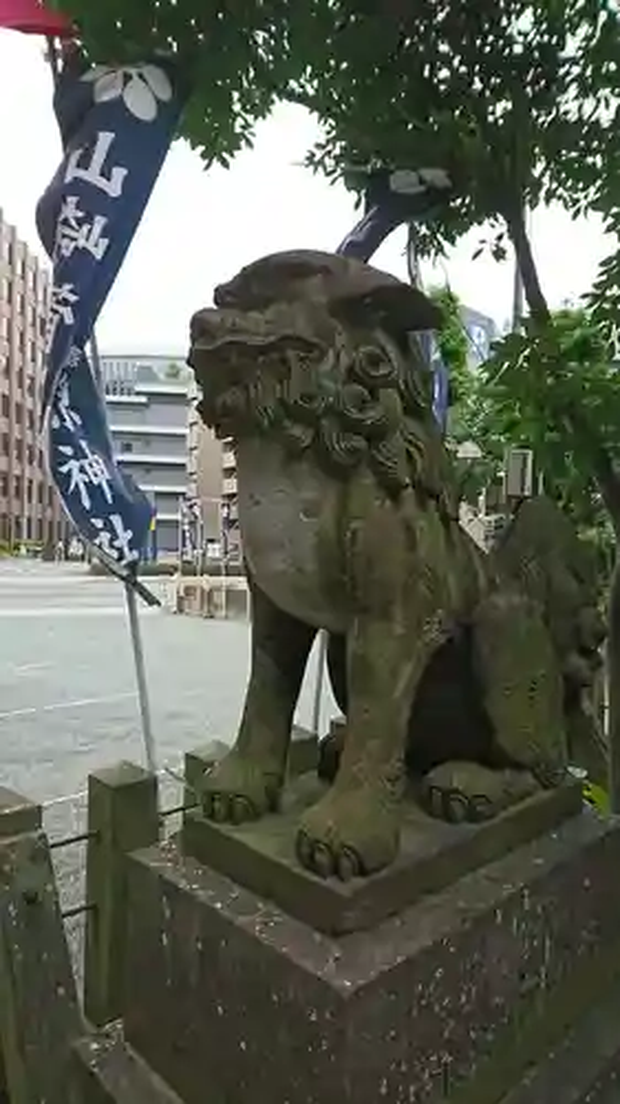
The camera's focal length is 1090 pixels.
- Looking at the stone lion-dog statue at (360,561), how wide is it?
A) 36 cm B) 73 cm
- A)
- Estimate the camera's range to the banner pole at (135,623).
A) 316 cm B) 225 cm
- A)
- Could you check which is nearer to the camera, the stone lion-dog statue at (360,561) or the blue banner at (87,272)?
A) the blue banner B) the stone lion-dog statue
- B)
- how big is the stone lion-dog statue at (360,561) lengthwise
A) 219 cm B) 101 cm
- B)
